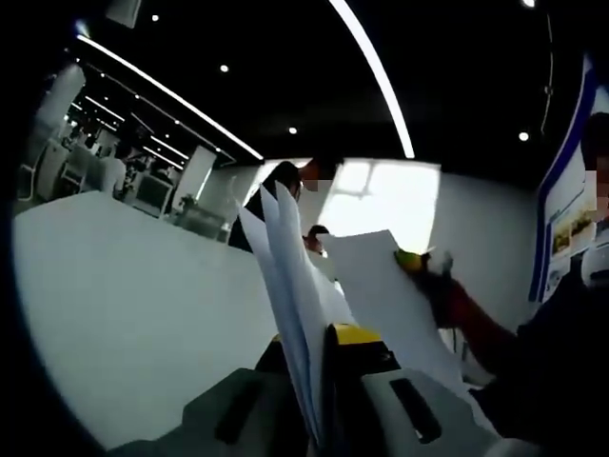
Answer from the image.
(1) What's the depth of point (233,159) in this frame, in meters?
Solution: 5.459 m
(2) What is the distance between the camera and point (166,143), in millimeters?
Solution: 4437 mm
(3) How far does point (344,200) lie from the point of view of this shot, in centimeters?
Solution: 320.6 cm
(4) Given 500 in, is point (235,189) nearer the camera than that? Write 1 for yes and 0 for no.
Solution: 1
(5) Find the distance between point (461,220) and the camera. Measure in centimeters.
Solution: 208.8 cm
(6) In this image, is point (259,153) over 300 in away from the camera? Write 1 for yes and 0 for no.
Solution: 0
